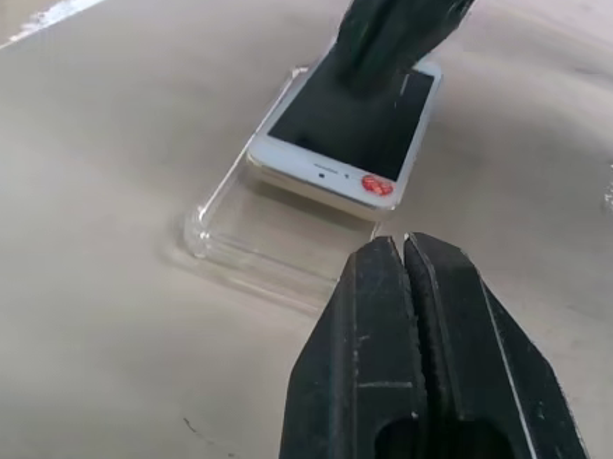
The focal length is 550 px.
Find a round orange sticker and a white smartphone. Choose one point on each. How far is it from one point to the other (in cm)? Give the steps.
Round orange sticker: at (374, 185), depth ≈ 19.5 cm
White smartphone: at (346, 157), depth ≈ 20.2 cm
Offset in the image plane ≈ 1.5 cm
Depth offset = 20.2 - 19.5 = 0.7 cm
Distance = √(offset in the image plane² + depth offset²) = √(1.5² + 0.7²) = 1.7 cm
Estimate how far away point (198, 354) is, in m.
0.142
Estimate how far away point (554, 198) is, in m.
0.243
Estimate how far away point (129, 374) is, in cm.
13.3
